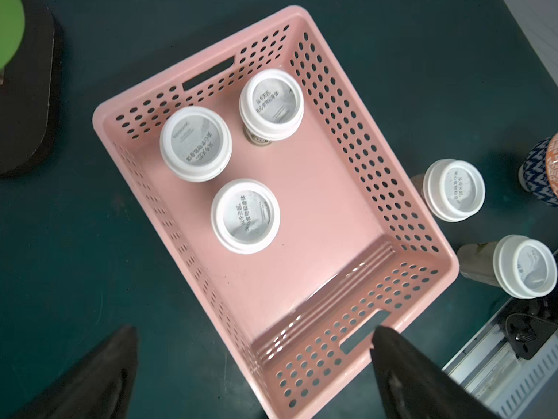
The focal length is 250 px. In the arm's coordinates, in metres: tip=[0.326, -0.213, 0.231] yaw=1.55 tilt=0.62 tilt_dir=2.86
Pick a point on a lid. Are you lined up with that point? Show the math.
Lid: pixel (523, 260)
Where the gripper would land, going straight down: (225, 268)
Gap right in the picture ≈ 0.355 m
Gap up in the picture ≈ 0.007 m
Picture right, in the arm's axes = (cos(yaw), sin(yaw)) = (cos(1.55), sin(1.55)) = (0.021, 1.000)
Picture up, in the arm's axes = (-sin(yaw), cos(yaw)) = (-1.000, 0.021)
Move = gap right · picture right + gap up · picture up = 0.355 · (0.021, 1.000) + 0.007 · (-1.000, 0.021) = (0.000, 0.355) m
New position = tip + move = (0.326, -0.213) + (0.000, 0.355) = (0.326, 0.142) m
Length of the move = √(0.000² + 0.355²) = 0.355 m
Lined up (within 0.02 m)? 0.355 ≥ 0.02, so no
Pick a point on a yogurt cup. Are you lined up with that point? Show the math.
Yogurt cup: pixel (195, 138)
Where the gripper would land, going straight down: (225, 268)
Gap right in the picture ≈ -0.035 m
Gap up in the picture ≈ 0.126 m
Picture right, in the arm's axes = (cos(yaw), sin(yaw)) = (cos(1.55), sin(1.55)) = (0.021, 1.000)
Picture up, in the arm's axes = (-sin(yaw), cos(yaw)) = (-1.000, 0.021)
Move = gap right · picture right + gap up · picture up = -0.035 · (0.021, 1.000) + 0.126 · (-1.000, 0.021) = (-0.127, -0.032) m
New position = tip + move = (0.326, -0.213) + (-0.127, -0.032) = (0.199, -0.245) m
Length of the move = √((-0.127)² + (-0.032)²) = 0.131 m
Lined up (within 0.02 m)? 0.131 ≥ 0.02, so no
